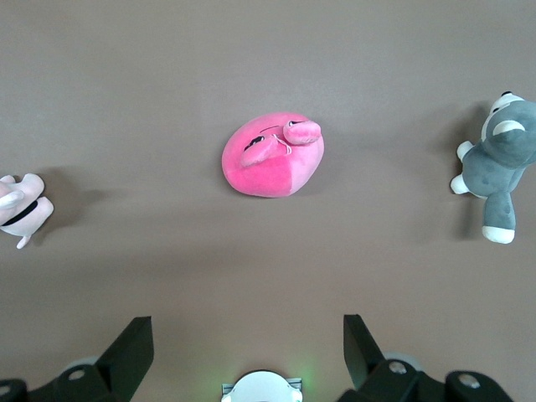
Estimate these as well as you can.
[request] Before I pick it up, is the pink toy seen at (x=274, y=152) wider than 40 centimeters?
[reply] No.
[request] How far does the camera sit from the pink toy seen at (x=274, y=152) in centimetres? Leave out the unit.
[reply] 51.8
